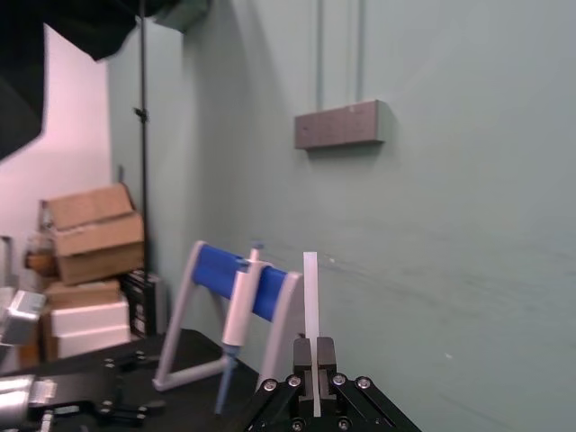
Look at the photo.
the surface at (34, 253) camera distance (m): 1.883
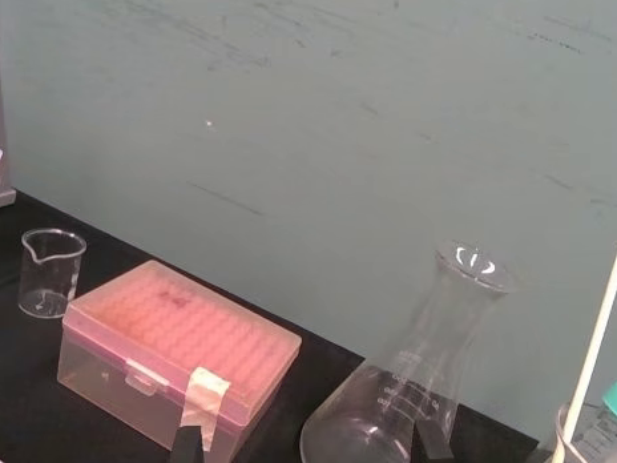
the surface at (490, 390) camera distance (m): 0.687
